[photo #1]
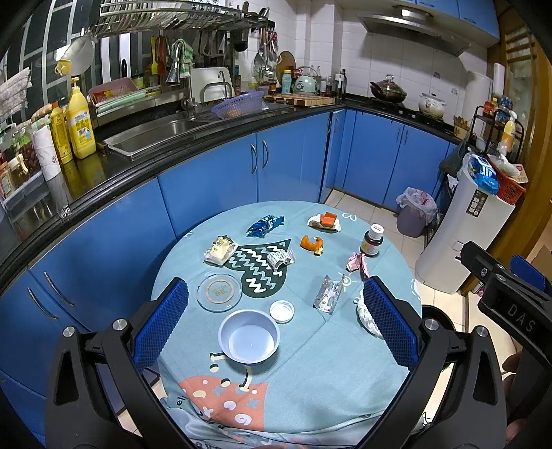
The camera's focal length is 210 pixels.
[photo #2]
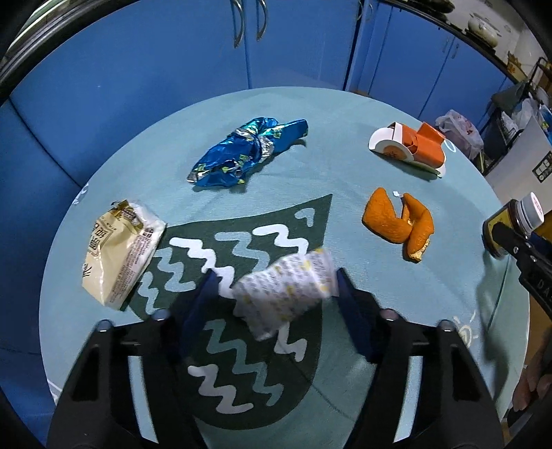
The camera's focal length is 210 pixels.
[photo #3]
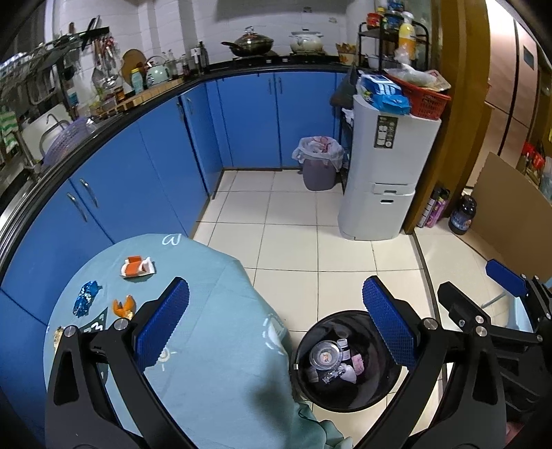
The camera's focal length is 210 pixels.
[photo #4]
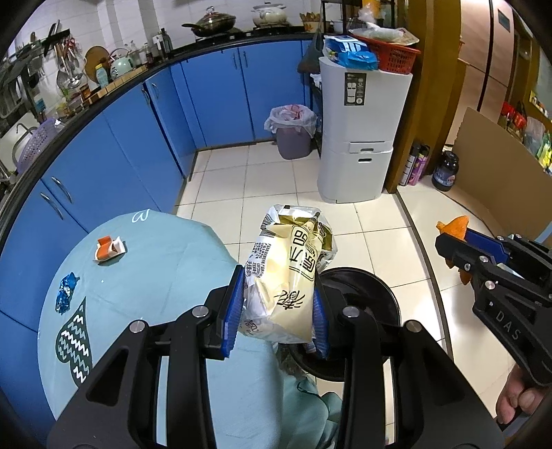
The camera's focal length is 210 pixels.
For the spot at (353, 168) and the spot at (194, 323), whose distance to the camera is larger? spot at (353, 168)
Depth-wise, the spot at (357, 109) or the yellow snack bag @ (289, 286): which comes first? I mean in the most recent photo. yellow snack bag @ (289, 286)
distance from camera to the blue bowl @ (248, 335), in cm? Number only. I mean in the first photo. 29.7
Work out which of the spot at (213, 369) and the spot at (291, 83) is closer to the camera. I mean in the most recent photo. spot at (213, 369)
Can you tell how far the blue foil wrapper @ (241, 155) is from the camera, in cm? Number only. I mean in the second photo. 13.3
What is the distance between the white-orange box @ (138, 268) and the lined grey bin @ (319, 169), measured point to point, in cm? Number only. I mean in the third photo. 117.2
